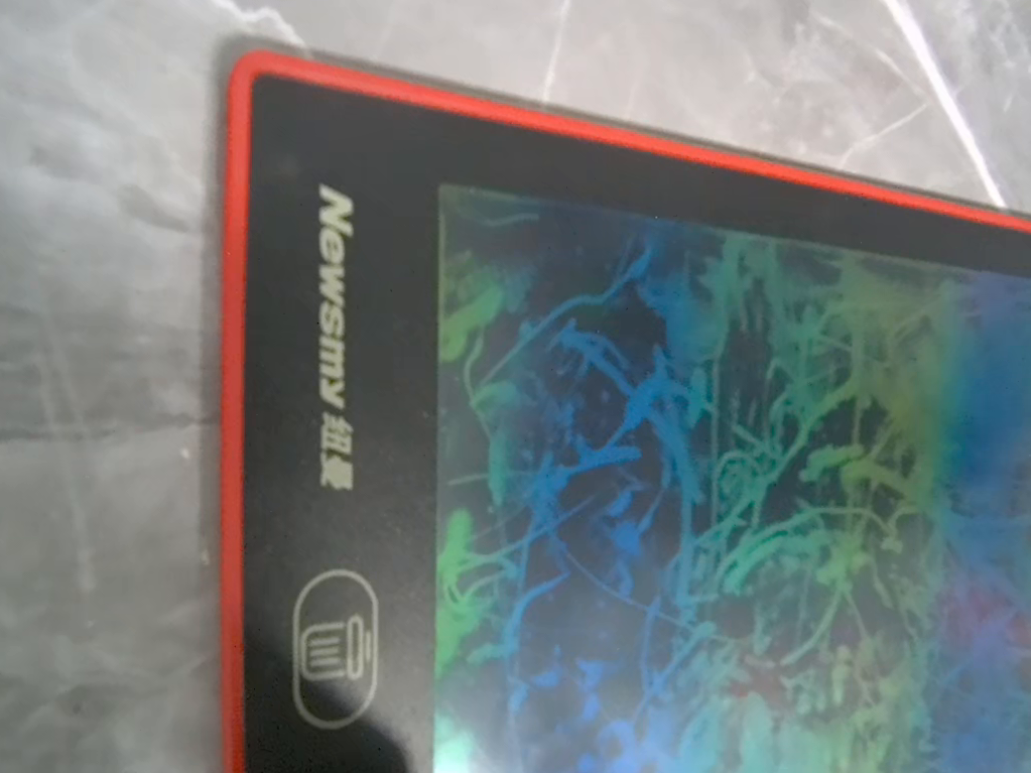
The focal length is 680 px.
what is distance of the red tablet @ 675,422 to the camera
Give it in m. 0.115 m or so.
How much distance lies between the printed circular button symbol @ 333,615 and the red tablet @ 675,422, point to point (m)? Best guess: 0.065 m.
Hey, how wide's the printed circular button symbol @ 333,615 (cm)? Roughly 1.2 cm.
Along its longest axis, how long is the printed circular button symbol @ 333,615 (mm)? Roughly 21 mm at its longest.
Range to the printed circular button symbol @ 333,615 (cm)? Its depth is about 9.2 cm.
